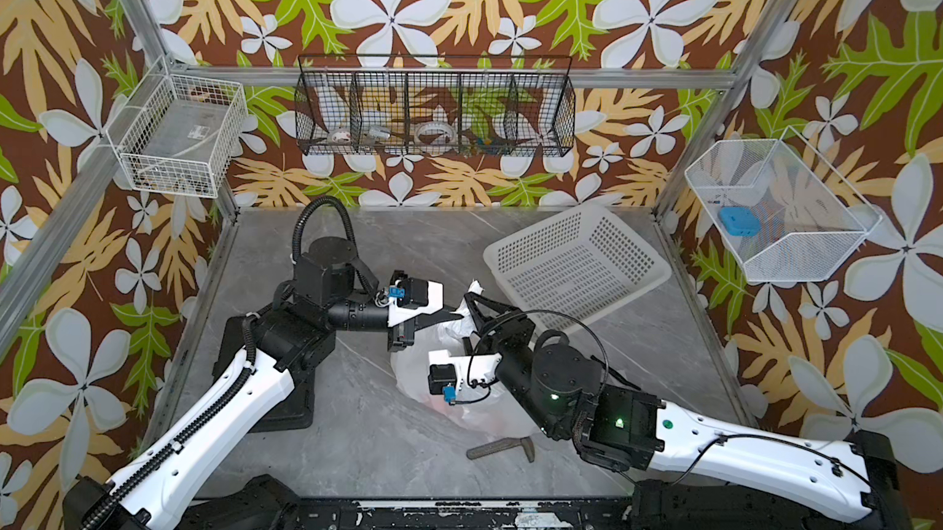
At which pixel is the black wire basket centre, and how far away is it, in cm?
(378, 104), 100.9 cm
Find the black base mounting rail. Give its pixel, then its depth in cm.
(605, 517), 76.6 cm
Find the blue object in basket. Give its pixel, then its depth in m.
(739, 221), 0.841 m
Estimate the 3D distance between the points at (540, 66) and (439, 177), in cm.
37.0
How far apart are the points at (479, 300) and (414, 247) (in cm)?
54.6
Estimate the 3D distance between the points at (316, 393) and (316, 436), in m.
0.08
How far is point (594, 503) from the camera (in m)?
0.78
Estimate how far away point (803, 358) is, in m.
0.79
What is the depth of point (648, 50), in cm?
92.2
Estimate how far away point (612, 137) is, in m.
1.08
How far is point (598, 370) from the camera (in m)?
0.46
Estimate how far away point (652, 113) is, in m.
1.04
